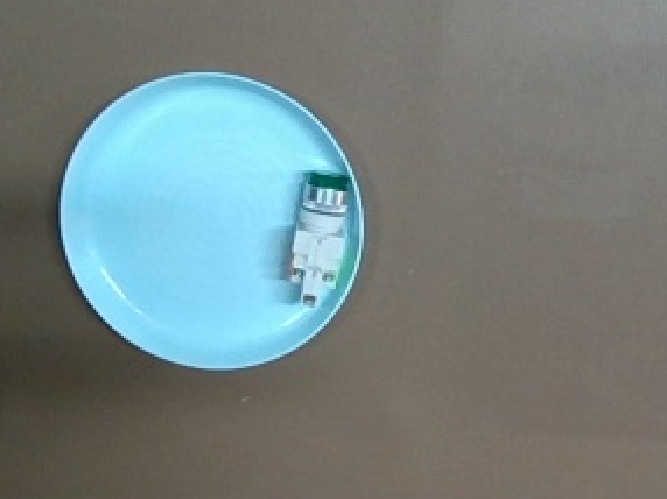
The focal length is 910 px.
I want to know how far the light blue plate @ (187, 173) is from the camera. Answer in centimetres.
55.8 cm
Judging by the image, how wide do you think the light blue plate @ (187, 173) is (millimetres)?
185 mm
